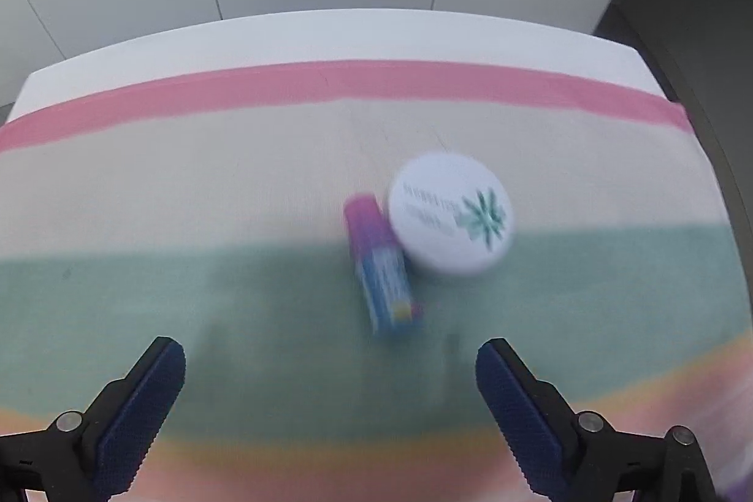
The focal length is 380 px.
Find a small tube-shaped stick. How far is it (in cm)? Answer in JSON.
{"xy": [383, 272], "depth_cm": 14.2}
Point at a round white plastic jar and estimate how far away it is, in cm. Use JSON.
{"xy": [451, 211], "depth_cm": 14.9}
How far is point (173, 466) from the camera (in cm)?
12.7
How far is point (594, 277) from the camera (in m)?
0.15
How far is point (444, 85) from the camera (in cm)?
19.5
